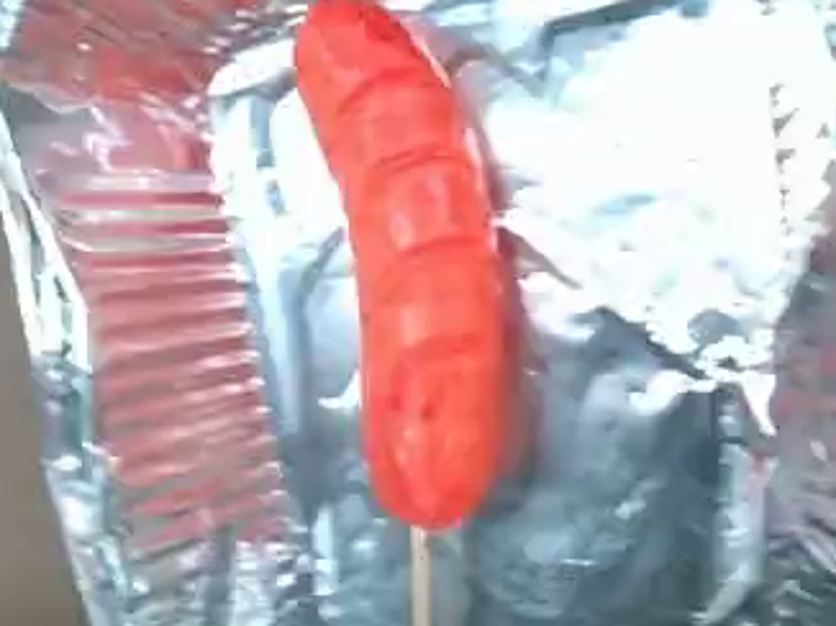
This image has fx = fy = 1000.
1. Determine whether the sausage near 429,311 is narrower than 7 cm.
yes
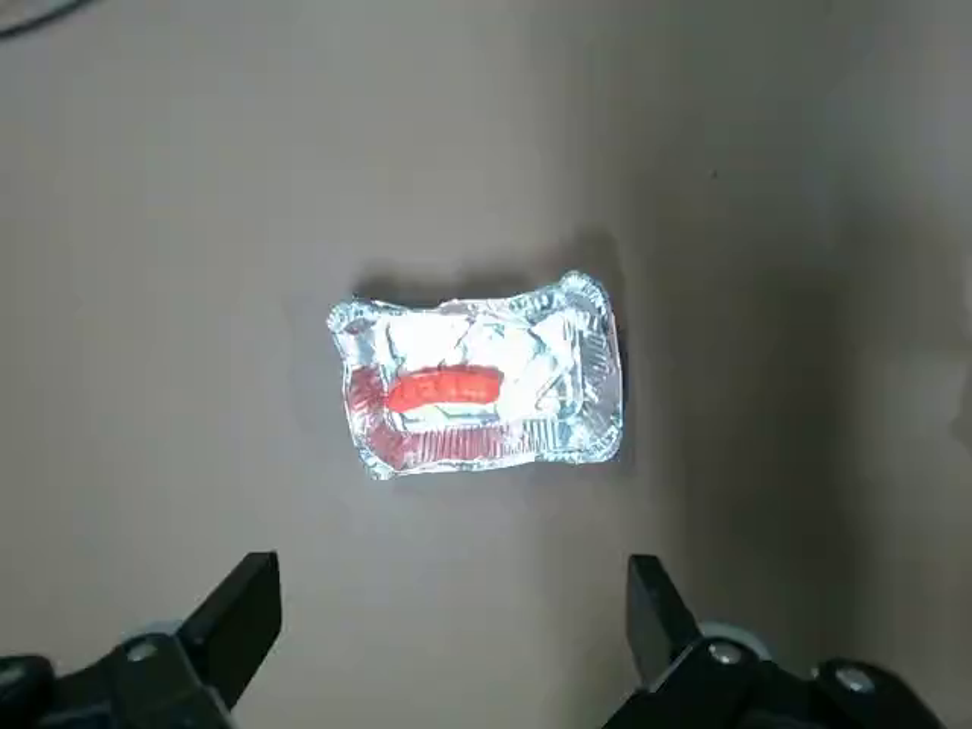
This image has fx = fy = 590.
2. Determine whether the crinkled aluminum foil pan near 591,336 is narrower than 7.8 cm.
no
